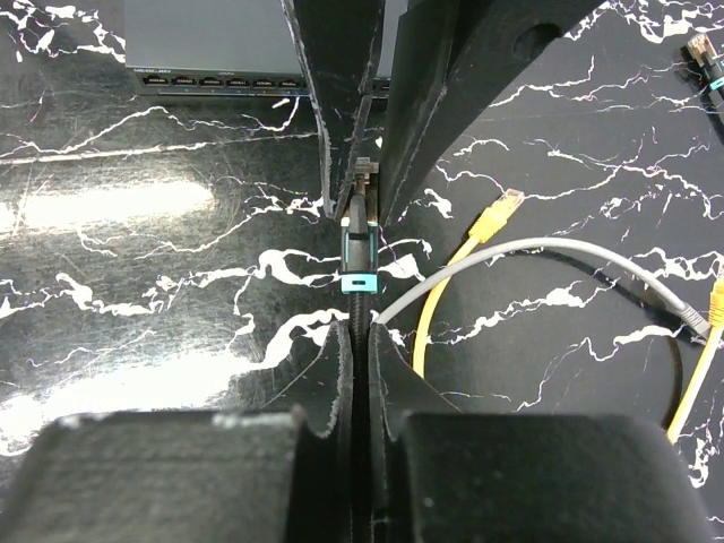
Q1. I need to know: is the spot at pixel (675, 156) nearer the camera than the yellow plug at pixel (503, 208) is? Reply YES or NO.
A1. NO

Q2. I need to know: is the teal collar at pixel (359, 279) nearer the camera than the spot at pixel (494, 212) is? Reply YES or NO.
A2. YES

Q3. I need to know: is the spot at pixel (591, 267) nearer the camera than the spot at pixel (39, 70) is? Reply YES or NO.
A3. NO

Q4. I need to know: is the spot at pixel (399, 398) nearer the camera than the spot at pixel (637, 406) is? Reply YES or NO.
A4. YES

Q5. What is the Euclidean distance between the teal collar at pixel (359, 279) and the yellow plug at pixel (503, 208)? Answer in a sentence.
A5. The yellow plug at pixel (503, 208) lies at a distance from the teal collar at pixel (359, 279) of about 17.3 centimeters.

